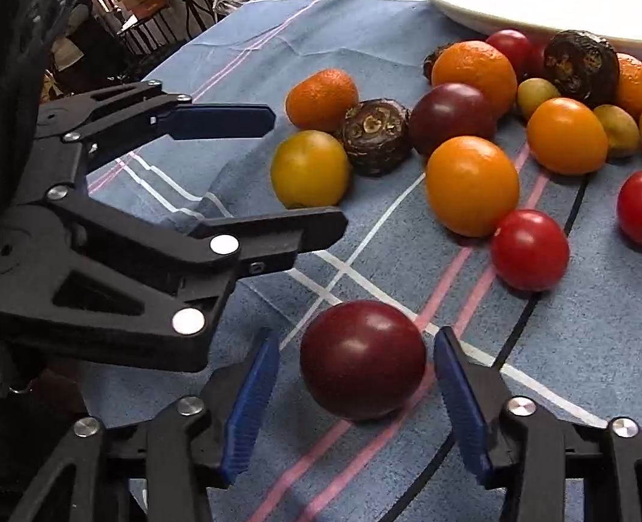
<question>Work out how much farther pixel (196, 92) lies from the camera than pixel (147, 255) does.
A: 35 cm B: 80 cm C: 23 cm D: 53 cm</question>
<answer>C: 23 cm</answer>
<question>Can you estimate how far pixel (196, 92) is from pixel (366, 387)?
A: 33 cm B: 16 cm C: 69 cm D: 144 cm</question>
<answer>A: 33 cm</answer>
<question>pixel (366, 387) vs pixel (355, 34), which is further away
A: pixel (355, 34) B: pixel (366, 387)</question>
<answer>A: pixel (355, 34)</answer>
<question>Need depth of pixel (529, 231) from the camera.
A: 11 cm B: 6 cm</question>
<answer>A: 11 cm</answer>
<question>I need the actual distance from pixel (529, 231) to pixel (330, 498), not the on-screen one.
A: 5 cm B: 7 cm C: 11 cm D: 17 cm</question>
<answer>C: 11 cm</answer>
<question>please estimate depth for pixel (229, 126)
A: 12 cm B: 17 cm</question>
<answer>B: 17 cm</answer>
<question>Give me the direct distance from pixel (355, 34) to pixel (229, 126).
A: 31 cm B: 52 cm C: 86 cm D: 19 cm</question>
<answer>D: 19 cm</answer>
